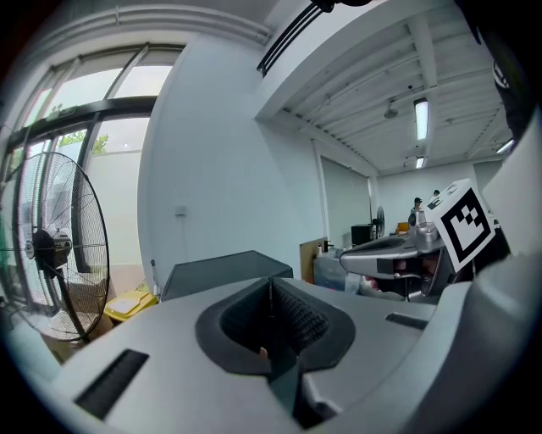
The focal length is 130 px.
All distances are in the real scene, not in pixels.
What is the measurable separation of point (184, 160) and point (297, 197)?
58.60 inches

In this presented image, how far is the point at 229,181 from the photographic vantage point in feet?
4.313

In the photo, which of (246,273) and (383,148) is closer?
(246,273)

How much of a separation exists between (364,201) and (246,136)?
14.313 ft

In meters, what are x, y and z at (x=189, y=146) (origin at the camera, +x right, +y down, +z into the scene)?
(-0.826, -0.682, 1.094)

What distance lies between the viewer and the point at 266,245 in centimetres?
150.3

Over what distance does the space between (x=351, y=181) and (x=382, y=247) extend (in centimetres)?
404.5

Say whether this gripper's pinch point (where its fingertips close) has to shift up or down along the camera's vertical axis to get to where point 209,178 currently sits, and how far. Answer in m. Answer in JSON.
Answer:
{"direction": "up", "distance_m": 0.404}

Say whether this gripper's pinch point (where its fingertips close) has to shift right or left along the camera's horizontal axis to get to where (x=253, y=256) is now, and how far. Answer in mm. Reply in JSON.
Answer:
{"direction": "left", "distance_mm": 132}

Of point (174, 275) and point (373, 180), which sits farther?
point (373, 180)

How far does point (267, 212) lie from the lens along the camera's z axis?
154.1 cm

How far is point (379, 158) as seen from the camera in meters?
3.272

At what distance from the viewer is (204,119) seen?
117.2 cm

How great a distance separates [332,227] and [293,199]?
136.1 centimetres

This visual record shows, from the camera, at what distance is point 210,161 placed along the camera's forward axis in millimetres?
1212

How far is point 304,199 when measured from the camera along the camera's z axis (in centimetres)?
191.1

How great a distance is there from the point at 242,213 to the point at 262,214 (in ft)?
0.791

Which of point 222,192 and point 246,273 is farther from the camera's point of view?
point 222,192

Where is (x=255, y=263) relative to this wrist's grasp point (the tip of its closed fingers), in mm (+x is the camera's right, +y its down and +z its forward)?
(-102, 262, 659)

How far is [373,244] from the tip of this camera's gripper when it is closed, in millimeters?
145

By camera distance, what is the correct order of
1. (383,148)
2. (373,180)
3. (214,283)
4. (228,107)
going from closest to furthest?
(214,283)
(228,107)
(383,148)
(373,180)

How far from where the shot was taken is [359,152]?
3.041 m

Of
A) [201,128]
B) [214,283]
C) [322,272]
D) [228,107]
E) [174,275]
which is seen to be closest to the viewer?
[214,283]

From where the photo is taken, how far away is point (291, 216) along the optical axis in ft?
5.733

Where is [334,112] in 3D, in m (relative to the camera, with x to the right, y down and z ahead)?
(1.059, -1.655, 1.650)

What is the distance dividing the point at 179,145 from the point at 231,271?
1280 millimetres

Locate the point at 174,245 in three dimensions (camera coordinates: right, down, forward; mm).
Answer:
(-873, 294, 985)
